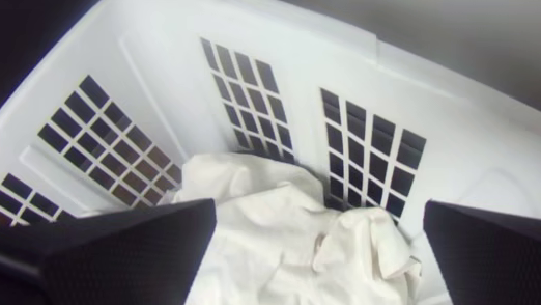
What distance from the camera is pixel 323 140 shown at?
28.2 centimetres

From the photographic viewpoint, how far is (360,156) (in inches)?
10.29

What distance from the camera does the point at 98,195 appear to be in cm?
36.8

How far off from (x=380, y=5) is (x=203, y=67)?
0.742 feet

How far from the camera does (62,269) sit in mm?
49

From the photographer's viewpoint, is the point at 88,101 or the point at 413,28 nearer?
the point at 88,101

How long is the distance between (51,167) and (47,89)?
7.9 cm

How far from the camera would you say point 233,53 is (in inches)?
10.61

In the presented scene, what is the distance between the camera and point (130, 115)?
360 millimetres

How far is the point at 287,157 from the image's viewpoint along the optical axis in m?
0.352

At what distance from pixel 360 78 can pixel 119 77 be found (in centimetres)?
24.8

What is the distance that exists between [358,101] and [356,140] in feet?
0.132

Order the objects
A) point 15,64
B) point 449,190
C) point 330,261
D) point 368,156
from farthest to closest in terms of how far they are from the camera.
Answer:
point 15,64 > point 330,261 > point 368,156 > point 449,190

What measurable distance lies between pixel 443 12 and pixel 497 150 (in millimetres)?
240

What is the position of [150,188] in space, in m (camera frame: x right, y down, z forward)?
(-0.147, 0.045, 0.421)

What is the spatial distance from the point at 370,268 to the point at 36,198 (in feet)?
1.077

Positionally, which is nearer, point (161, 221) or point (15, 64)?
point (161, 221)

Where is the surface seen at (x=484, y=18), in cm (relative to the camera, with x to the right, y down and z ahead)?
(21.9, -13.7, 30.2)

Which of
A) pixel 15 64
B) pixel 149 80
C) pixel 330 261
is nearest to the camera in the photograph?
pixel 330 261

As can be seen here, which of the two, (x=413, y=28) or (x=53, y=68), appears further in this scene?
(x=413, y=28)

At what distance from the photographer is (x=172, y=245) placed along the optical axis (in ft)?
0.288

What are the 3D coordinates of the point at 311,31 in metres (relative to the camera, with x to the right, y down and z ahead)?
(0.024, -0.073, 0.208)

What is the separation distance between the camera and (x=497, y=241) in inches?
2.58
